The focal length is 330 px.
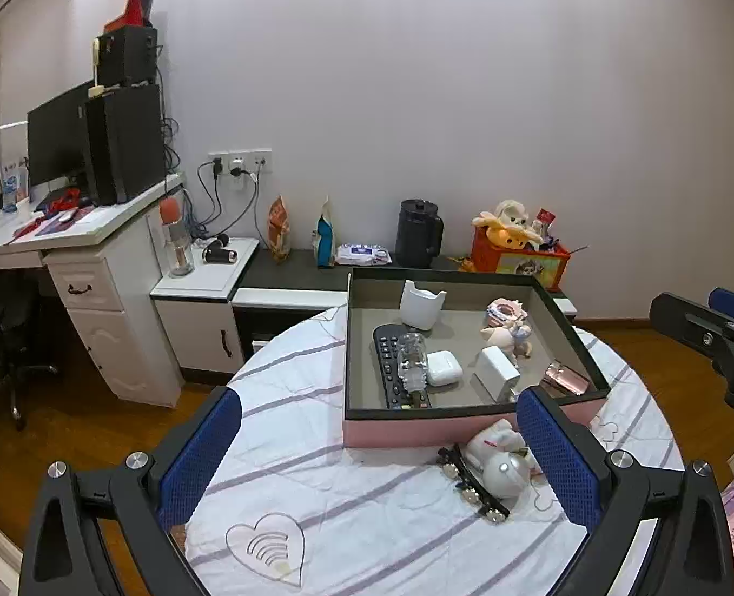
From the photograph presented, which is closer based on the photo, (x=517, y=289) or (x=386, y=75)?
(x=517, y=289)

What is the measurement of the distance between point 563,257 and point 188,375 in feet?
4.894

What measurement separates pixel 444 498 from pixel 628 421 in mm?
260

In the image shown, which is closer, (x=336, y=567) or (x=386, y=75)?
(x=336, y=567)

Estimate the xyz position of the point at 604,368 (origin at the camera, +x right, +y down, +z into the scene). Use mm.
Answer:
(333, 101, 373)

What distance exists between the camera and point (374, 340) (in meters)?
0.400

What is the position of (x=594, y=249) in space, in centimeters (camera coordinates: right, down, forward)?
(105.9, -22.5, 128.5)

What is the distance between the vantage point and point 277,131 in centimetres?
103.2

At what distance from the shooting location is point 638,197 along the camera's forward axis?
1.125 meters

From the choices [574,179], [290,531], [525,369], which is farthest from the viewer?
[574,179]

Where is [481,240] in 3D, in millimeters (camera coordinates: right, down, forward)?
(409, -206, 1136)

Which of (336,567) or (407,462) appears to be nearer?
(336,567)

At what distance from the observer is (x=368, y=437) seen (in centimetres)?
28.2

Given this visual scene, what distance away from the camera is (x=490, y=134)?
1037 mm

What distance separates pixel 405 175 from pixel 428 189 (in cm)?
10.0

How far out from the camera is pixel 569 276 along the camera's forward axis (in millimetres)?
1372

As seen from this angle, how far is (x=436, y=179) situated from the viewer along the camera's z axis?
3.731 ft

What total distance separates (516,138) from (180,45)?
1.294m

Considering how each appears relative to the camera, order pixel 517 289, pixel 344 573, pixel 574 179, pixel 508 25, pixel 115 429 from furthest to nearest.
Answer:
pixel 574 179
pixel 115 429
pixel 508 25
pixel 517 289
pixel 344 573

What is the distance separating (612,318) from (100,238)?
2.303 m

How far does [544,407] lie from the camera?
0.297ft

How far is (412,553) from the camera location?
207mm

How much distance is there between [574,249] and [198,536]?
1.590m
